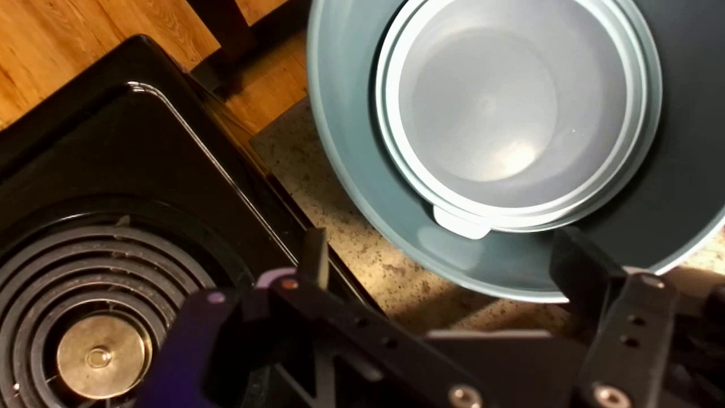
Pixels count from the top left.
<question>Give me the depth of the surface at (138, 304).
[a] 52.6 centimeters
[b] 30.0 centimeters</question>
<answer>b</answer>
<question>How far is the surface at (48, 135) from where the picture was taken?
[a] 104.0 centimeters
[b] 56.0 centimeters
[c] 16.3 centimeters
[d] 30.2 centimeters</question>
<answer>d</answer>
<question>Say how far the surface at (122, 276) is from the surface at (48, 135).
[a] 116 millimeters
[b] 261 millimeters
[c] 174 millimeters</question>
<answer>a</answer>
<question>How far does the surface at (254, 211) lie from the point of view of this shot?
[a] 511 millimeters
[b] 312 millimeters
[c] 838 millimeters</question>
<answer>b</answer>
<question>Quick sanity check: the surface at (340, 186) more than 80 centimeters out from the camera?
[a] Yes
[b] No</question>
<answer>b</answer>
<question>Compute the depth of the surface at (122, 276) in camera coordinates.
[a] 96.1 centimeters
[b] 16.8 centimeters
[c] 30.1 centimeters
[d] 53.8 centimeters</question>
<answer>c</answer>
